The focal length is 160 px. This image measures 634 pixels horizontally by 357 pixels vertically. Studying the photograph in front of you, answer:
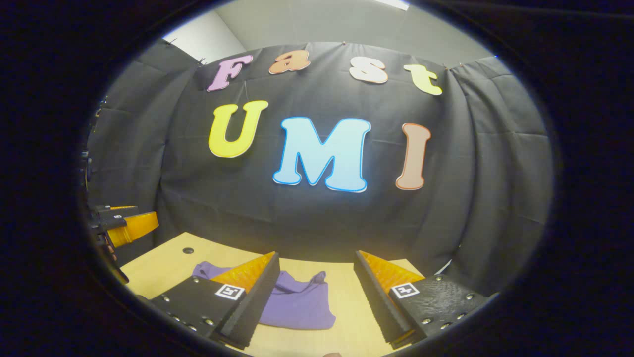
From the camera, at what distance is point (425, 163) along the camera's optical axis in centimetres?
54.0

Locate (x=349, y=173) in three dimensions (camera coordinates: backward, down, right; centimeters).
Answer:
(-53.2, -3.4, 10.9)

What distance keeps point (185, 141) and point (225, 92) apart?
1.158 feet

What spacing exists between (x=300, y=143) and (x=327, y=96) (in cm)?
25.9

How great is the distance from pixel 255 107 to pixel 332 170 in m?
0.454

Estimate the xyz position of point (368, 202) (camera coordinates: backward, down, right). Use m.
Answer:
(-0.544, 0.081, 0.182)

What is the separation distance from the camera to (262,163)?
0.569 metres

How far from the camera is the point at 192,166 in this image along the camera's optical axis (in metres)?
0.584

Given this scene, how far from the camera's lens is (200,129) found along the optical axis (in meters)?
0.585

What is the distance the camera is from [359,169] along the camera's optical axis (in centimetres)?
53.0

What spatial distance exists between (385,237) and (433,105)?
2.400ft

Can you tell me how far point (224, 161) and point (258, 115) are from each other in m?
0.258

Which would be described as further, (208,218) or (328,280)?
(208,218)

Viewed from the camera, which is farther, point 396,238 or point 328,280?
point 396,238

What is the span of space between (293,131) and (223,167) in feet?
1.097

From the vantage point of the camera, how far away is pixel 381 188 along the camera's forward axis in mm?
541

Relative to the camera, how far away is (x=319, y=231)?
0.554m

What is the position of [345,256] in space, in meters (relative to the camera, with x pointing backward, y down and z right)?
(-0.562, 0.329, 0.109)

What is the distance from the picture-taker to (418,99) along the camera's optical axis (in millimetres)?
538

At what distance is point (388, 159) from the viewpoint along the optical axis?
54.0cm
